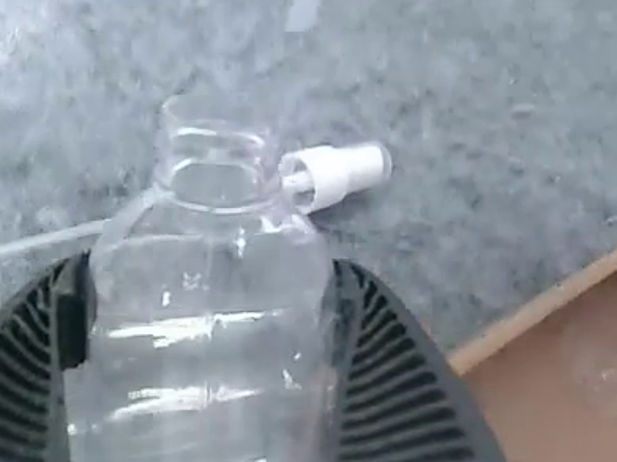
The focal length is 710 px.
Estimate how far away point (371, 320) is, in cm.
11.5
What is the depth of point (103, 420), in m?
0.123
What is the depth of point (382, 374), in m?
0.102
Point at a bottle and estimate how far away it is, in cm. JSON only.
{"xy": [199, 401], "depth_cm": 12.5}
